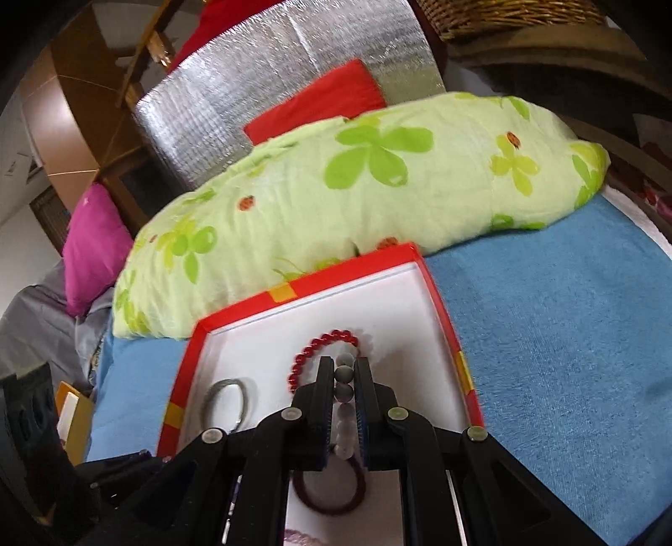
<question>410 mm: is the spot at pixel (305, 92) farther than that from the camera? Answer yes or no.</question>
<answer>yes</answer>
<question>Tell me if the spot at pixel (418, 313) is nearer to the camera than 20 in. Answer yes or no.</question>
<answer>yes</answer>
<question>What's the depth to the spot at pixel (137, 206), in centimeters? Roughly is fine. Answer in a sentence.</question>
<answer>The distance between the lens and the spot at pixel (137, 206) is 67 cm.</answer>
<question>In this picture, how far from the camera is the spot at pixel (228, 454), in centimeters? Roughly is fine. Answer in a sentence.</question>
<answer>The spot at pixel (228, 454) sits 6 cm from the camera.</answer>
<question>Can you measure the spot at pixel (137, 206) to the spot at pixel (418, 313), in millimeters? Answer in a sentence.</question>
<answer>Between the spot at pixel (137, 206) and the spot at pixel (418, 313), the distance is 976 mm.</answer>
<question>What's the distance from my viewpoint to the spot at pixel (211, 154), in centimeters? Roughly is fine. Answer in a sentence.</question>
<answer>The spot at pixel (211, 154) appears at a camera distance of 73 cm.</answer>
